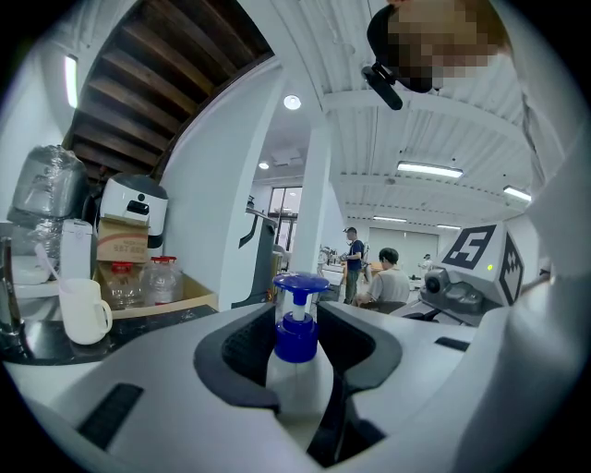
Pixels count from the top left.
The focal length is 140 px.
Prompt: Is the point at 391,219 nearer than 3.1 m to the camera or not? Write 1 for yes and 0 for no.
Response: 0

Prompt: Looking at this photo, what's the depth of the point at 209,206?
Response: 0.77 m.

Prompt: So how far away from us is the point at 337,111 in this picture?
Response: 1.45 m.

